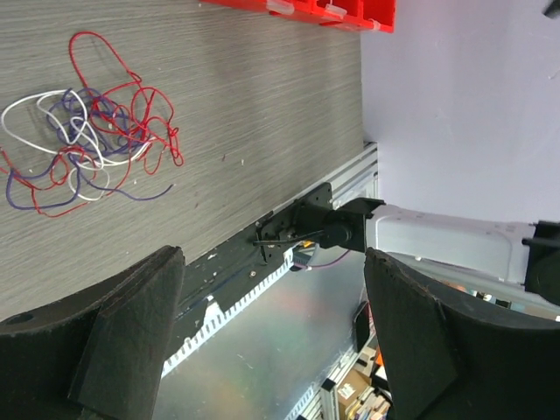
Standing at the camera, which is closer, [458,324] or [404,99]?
[458,324]

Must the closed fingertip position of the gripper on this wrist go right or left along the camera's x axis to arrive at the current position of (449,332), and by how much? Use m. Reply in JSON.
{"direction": "right", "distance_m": 0.040}

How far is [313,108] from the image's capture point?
58.4cm

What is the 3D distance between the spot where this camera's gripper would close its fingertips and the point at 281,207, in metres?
0.422

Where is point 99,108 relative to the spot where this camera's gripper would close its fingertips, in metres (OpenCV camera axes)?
(-0.169, -0.116, 0.175)

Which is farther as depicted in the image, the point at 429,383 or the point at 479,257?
the point at 479,257

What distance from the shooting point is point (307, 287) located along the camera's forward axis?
68.0cm

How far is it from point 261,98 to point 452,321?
0.455 meters

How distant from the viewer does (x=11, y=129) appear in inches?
10.90

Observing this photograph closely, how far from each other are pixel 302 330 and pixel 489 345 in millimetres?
674

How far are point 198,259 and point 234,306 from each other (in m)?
0.113

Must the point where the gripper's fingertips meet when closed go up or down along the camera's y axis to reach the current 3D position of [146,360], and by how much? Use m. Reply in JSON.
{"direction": "down", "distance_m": 0.027}

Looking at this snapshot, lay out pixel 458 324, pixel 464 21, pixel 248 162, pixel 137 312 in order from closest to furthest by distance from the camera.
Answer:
pixel 458 324 < pixel 137 312 < pixel 248 162 < pixel 464 21

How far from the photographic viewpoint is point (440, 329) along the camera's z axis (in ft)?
0.258

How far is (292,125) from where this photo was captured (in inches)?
21.64

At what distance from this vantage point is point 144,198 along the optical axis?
0.379 m

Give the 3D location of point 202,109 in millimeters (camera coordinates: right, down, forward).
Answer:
(-95, -123, 414)

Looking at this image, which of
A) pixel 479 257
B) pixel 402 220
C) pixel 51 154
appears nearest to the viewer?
pixel 51 154

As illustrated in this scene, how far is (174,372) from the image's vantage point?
0.458 metres

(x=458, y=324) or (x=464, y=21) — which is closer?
(x=458, y=324)

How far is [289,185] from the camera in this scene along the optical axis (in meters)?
0.574

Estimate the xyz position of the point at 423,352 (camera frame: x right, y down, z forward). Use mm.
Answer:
(37, 36, 87)

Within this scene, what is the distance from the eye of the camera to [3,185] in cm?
28.0

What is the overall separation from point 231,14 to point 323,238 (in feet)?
1.088

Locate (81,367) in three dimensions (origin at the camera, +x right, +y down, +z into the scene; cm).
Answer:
(-4.1, 3.2, 7.0)

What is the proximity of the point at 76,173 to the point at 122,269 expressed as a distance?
115 millimetres

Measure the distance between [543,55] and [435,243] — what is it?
38.0cm
